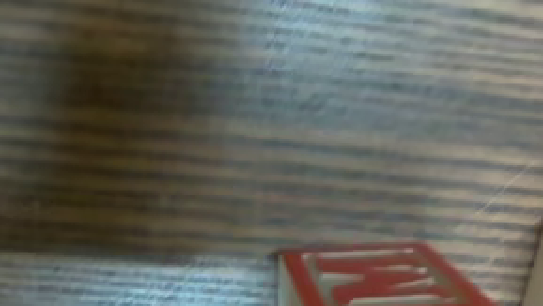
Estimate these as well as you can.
Find the distance between the point at (256, 113) and the point at (331, 278). (Unit: m) Answer: approx. 0.032 m
Estimate the distance that separates the point at (265, 113) and the point at (329, 305). (Unit: m) Answer: approx. 0.036 m
What's the 3D distance the point at (372, 136) to the point at (61, 126)? (Unit: m) Answer: approx. 0.057 m
Tell me the distance from the camera to the point at (256, 113). (Unit: m) Answer: approx. 0.112 m
What's the depth of the point at (468, 10) in this frame? (Unit: m) Answer: approx. 0.114 m
